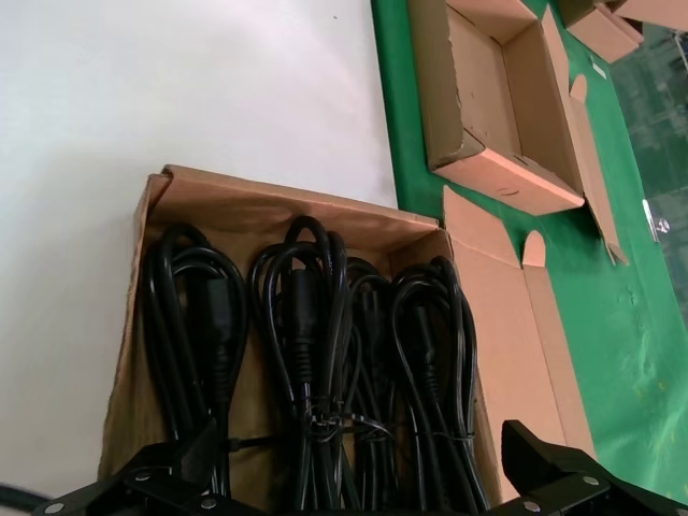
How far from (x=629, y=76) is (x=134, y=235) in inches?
180.09

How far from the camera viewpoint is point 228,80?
0.280 meters

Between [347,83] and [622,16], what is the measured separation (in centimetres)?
64.4

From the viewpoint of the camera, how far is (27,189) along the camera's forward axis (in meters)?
0.192

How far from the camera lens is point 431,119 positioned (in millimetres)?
358

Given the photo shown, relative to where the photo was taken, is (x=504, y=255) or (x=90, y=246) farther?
(x=504, y=255)

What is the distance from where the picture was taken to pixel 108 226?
0.209 meters

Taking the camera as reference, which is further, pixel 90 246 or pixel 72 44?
pixel 72 44

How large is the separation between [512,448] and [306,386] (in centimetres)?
9.7

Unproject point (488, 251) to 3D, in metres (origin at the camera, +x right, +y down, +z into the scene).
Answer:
(0.118, -0.007, 0.348)

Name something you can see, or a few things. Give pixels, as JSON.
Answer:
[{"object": "cords", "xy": [312, 355]}]

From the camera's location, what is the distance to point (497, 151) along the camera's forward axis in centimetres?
33.8

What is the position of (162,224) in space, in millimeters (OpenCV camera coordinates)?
(-93, -18, 214)

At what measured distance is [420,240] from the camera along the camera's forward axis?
285 millimetres

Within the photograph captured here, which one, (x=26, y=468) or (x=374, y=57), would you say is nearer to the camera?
(x=26, y=468)

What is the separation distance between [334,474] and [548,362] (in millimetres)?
269

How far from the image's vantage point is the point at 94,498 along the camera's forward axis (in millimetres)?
94

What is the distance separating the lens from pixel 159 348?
0.630 feet
